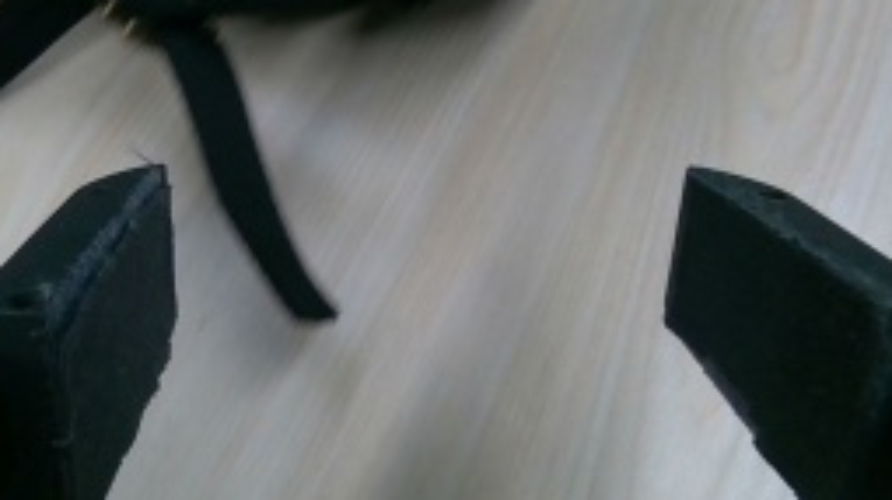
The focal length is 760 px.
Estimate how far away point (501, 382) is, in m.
0.161
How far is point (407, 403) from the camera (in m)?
0.160
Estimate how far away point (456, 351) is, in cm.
16.5
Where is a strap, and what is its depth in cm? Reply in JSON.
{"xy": [190, 43], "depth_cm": 16.7}
